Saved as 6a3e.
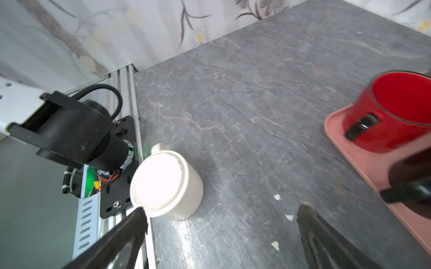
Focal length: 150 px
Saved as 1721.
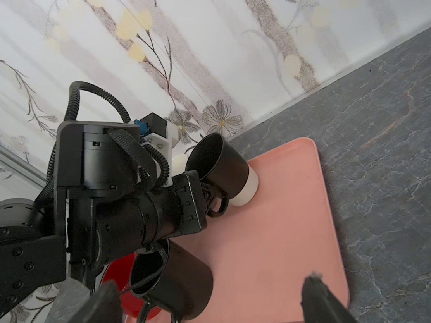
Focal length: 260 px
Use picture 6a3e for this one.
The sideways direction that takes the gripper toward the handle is right.
